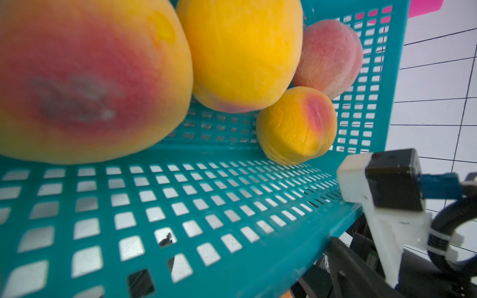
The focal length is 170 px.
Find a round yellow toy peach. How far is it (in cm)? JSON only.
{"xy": [297, 124], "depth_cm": 13.9}
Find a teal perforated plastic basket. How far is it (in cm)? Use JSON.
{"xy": [125, 217], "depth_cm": 7.1}
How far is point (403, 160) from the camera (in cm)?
10.6
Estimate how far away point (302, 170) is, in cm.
18.5
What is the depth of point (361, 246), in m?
0.148
